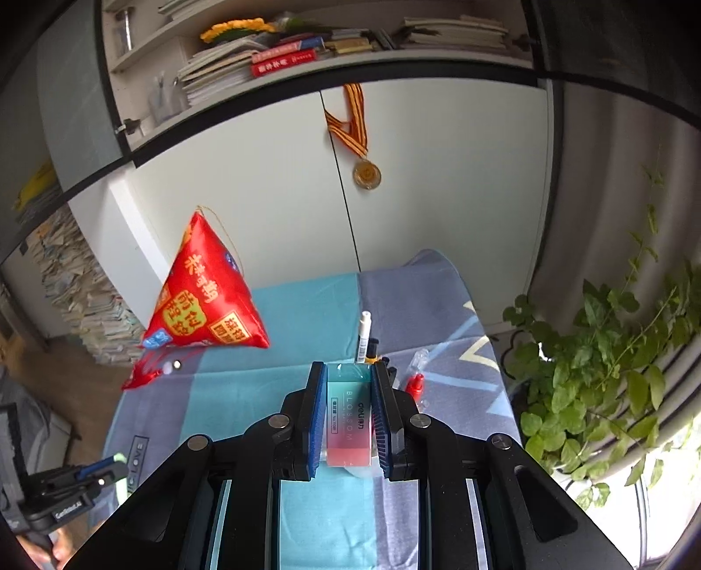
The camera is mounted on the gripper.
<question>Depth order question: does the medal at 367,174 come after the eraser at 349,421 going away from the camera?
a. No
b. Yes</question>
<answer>b. Yes</answer>
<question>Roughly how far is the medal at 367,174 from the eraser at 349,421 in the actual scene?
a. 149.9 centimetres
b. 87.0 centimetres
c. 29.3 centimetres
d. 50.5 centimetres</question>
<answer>d. 50.5 centimetres</answer>
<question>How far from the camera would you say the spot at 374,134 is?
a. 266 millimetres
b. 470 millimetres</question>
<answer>b. 470 millimetres</answer>
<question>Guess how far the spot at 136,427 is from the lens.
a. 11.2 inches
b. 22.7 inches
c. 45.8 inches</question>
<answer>a. 11.2 inches</answer>
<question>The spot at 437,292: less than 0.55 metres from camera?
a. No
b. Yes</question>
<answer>b. Yes</answer>
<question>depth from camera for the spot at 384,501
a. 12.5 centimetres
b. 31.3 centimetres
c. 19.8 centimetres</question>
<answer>c. 19.8 centimetres</answer>
